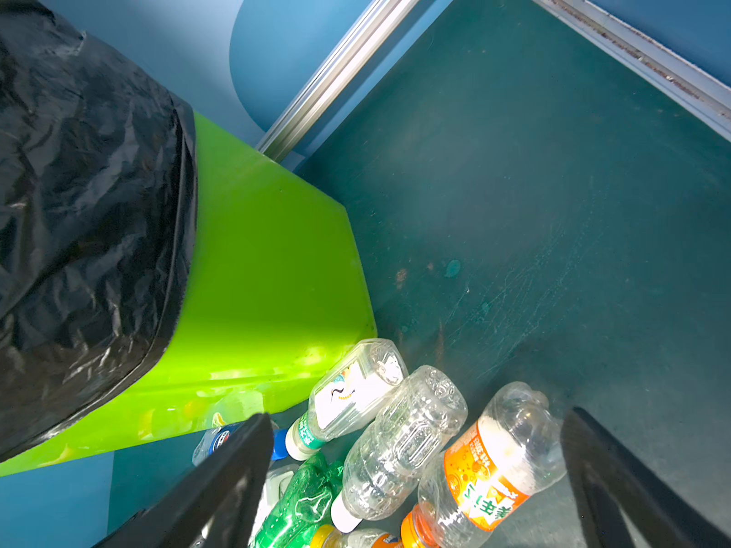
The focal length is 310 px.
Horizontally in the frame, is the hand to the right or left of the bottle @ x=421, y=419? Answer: Left.
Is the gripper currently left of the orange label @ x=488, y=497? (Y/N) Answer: Y.
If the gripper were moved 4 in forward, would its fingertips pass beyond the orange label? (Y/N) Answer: Y.
